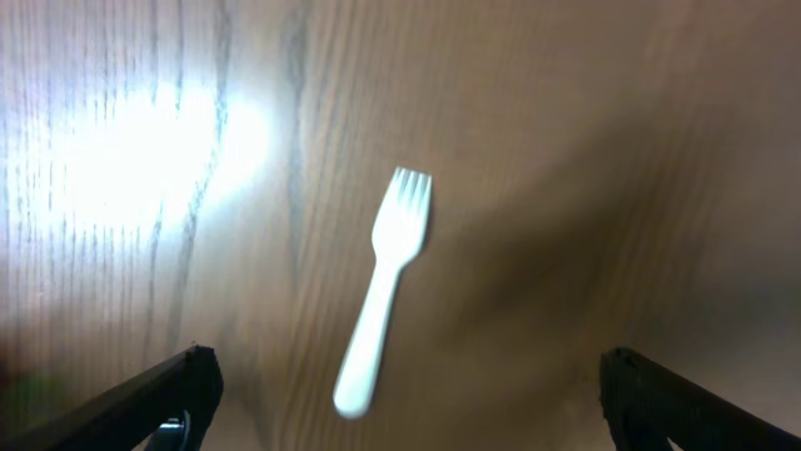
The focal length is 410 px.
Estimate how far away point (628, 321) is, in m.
0.254
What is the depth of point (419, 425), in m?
0.267
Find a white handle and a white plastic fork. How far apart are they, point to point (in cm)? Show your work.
White handle: pixel (354, 387), depth ≈ 25.9 cm
White plastic fork: pixel (398, 229), depth ≈ 23.6 cm
Offset in the image plane ≈ 10.5 cm
Depth offset = 25.9 - 23.6 = 2.3 cm
Total distance = sqrt(offset in the image plane^2 + depth offset^2) = sqrt(10.5^2 + 2.3^2) = 10.7 cm
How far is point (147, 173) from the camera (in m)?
0.227
